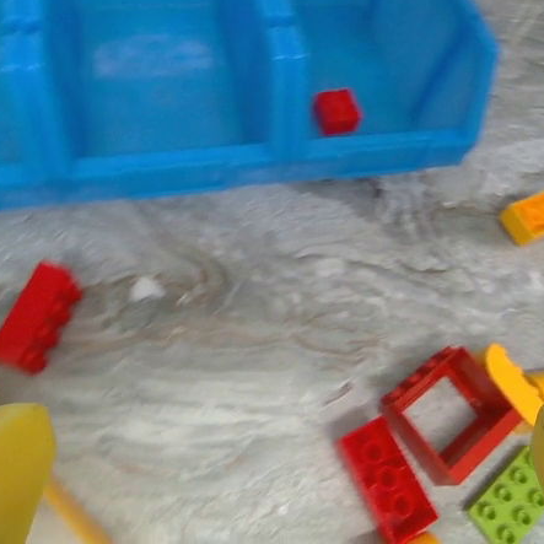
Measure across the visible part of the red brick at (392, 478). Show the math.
Physical size ≈ 3.3 cm
Opposite edges: (363, 495), (410, 469)
Apparent size = √((410 − 363)² + (495 − 469)²) = 54 px
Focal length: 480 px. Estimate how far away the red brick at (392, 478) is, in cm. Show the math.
Distance = focal length × physical size ÷ apparent size = 480 × 3.3 ÷ 54 = 29.3 cm
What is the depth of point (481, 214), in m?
0.406
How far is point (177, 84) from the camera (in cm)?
41.2
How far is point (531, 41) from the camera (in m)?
0.524
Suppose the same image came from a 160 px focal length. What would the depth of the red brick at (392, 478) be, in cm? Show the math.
Distance = focal length × physical size ÷ apparent size = 160 × 3.3 ÷ 54 = 9.8 cm
